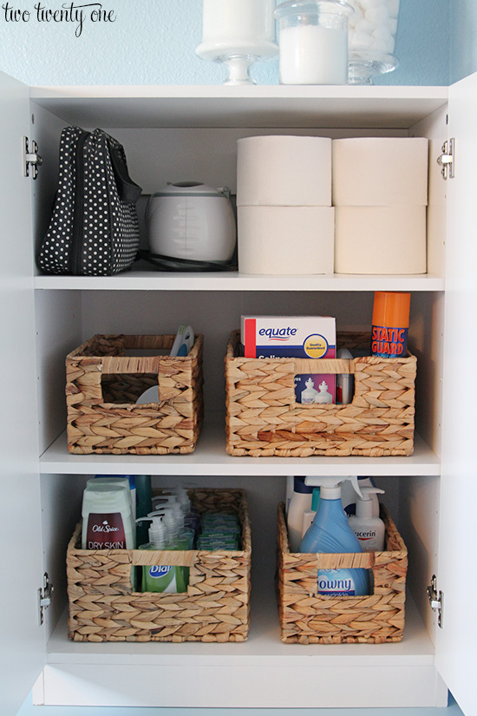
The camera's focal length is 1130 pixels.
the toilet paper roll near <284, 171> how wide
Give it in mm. 137mm
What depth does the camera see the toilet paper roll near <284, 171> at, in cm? Estimated at 165.3cm.
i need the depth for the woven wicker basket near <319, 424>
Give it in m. Maybe 1.663m.
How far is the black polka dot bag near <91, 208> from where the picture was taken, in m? I'd estimate 1.611m.
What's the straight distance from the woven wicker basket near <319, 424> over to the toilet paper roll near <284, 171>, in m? It comes to 0.374m.
